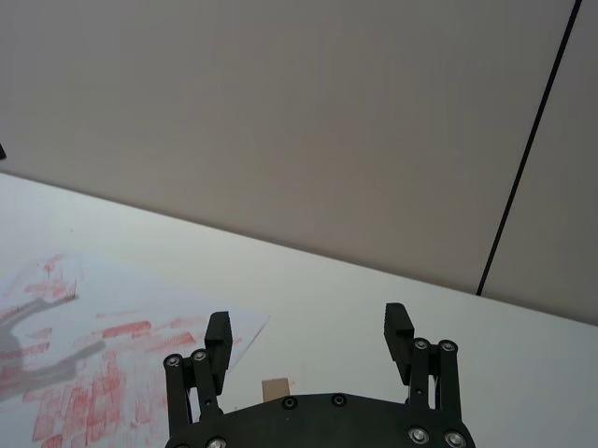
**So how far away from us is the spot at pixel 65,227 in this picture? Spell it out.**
four hundred eighty-four millimetres

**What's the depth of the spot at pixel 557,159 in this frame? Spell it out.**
three hundred twenty-two millimetres

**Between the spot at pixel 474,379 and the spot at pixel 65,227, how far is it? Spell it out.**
five hundred seven millimetres

